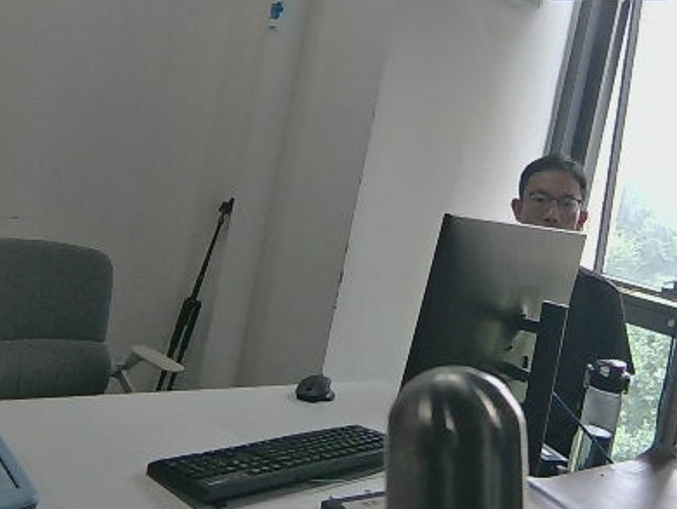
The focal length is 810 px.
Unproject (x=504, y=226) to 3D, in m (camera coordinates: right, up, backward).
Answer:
(0.254, 0.042, -1.223)

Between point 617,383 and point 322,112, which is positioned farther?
point 322,112

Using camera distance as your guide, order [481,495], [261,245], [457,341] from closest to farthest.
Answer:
1. [481,495]
2. [457,341]
3. [261,245]

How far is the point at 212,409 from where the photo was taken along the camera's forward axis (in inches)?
59.33

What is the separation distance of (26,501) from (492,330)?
682 mm

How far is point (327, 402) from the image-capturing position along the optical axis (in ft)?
5.470

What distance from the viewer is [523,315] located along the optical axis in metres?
1.334

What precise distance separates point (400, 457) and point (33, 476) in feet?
3.591

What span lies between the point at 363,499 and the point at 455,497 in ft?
3.168

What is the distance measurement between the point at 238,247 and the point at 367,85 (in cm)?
69.6

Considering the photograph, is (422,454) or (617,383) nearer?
(422,454)

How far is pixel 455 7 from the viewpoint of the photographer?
2595 mm

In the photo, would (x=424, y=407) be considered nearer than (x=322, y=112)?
Yes

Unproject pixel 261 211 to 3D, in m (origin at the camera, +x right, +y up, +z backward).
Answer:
(-0.256, 0.145, -2.712)

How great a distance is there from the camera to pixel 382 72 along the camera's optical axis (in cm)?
243.9

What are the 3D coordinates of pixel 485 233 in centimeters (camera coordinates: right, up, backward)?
(21.6, 3.0, -117.5)

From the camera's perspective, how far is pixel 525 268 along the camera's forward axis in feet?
4.285

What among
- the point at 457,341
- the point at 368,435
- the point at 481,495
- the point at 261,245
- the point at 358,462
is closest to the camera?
the point at 481,495

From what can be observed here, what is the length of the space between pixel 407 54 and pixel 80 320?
48.63 inches

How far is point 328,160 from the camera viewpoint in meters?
2.561

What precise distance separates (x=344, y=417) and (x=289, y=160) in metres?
1.274

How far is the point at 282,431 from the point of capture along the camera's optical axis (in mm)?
1443

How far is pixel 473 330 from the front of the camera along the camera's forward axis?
1.212 m
